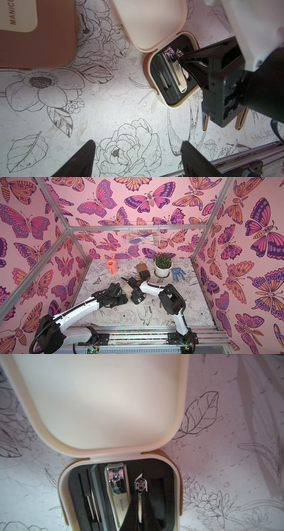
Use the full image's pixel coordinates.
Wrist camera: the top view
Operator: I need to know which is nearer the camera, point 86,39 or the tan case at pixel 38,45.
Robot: The tan case at pixel 38,45 sits closer.
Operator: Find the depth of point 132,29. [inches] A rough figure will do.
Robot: I'd estimate 7 in.
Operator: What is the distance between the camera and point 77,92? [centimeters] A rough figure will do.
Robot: I'd say 16 cm.
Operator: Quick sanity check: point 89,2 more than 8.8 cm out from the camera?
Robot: Yep.
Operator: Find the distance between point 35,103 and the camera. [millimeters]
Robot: The depth is 139 mm.
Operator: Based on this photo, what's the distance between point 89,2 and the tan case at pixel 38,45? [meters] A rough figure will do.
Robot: 0.08 m or so.
